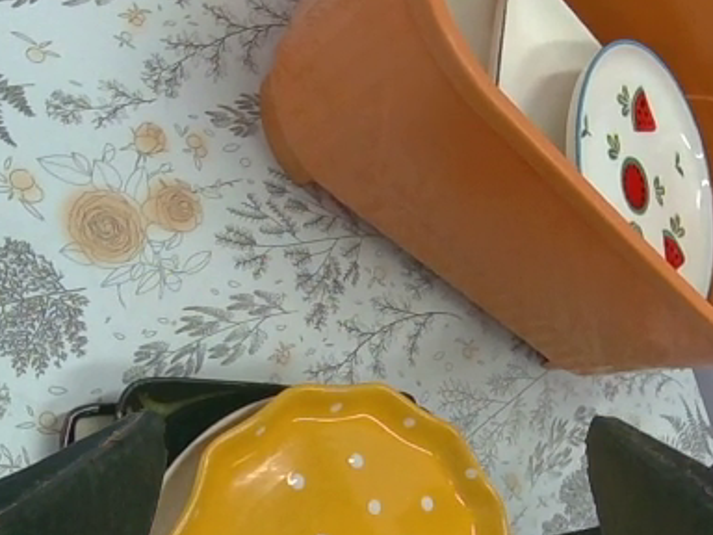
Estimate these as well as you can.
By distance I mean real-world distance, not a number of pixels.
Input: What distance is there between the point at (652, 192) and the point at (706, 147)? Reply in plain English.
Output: Approximately 11.0 centimeters.
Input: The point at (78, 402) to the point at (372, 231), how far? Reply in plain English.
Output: I get 21.7 centimeters.
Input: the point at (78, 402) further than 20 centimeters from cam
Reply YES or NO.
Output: YES
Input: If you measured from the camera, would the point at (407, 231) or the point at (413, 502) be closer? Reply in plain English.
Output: The point at (413, 502) is nearer.
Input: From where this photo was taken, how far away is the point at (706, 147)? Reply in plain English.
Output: Its depth is about 60.2 centimeters.
